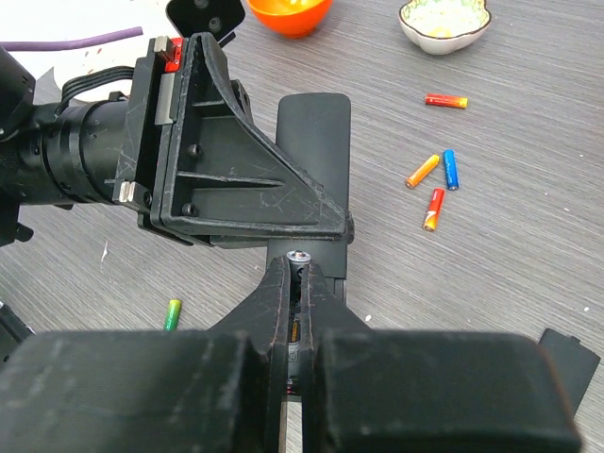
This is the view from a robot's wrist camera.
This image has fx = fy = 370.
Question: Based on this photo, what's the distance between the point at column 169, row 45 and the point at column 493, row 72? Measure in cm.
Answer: About 37.2 cm apart.

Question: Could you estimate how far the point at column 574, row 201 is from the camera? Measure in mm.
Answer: Somewhere near 331 mm.

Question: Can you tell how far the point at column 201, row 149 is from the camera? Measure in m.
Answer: 0.182 m from the camera.

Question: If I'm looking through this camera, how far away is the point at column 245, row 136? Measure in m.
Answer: I'd say 0.180 m.

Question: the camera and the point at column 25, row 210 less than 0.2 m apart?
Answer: No

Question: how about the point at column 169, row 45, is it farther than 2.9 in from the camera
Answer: Yes

